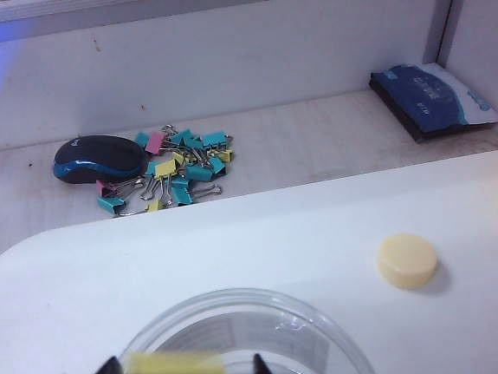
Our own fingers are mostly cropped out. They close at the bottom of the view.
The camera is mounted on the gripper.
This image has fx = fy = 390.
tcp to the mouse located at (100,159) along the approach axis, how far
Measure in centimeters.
31.1 cm more.

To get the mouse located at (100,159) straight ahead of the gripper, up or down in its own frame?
You'd move down.

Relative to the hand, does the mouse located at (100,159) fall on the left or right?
Left for the mouse located at (100,159).

